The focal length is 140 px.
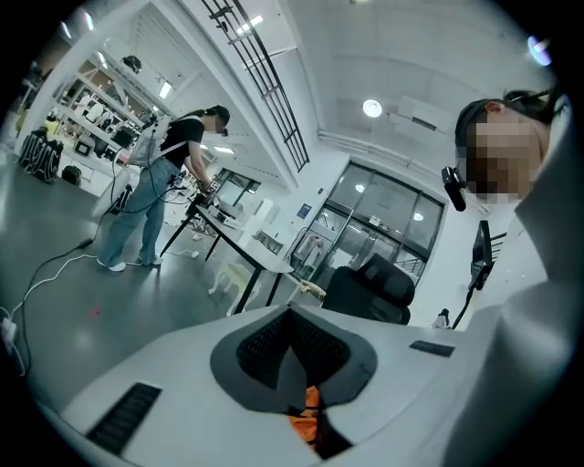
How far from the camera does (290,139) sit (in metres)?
3.028

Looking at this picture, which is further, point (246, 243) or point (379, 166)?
point (379, 166)

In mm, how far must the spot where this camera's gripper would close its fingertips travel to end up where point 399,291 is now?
652

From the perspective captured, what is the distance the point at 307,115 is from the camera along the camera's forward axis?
9.908 ft

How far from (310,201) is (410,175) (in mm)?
2867

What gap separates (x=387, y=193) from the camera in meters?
3.368

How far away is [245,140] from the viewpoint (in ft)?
9.220

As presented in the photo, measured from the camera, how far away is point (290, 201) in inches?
153.79

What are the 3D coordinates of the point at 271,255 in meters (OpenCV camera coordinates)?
(-0.183, 0.200, 1.238)

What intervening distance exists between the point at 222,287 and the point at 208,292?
0.760ft

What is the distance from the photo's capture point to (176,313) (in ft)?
2.407

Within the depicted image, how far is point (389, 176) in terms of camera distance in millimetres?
3408

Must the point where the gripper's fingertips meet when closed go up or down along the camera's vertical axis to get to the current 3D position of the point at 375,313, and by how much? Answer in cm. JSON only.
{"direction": "down", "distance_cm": 29.7}

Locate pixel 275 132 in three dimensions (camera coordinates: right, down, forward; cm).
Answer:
(-32.4, -199.0, 235.5)

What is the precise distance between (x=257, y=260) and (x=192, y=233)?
84.43 inches

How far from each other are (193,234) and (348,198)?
382.4 cm

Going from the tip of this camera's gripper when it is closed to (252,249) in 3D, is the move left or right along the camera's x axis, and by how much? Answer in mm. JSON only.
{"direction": "left", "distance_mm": 311}

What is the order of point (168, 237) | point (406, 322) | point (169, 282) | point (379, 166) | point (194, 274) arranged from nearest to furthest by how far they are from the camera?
point (406, 322), point (169, 282), point (194, 274), point (168, 237), point (379, 166)

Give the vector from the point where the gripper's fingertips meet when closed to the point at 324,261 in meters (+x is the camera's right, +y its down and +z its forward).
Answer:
(0.821, 0.646, 3.311)

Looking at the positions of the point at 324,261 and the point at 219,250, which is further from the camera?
the point at 324,261

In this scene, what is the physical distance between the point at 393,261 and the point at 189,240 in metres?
4.237

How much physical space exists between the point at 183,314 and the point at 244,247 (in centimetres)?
68.7

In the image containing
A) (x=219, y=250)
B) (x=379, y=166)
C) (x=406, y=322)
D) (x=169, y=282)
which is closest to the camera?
(x=406, y=322)

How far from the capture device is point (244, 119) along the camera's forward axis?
1.862 metres

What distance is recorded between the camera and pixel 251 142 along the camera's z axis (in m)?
2.777

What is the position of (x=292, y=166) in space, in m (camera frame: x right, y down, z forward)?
(0.020, -1.721, 3.319)

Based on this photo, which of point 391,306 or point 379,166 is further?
point 379,166
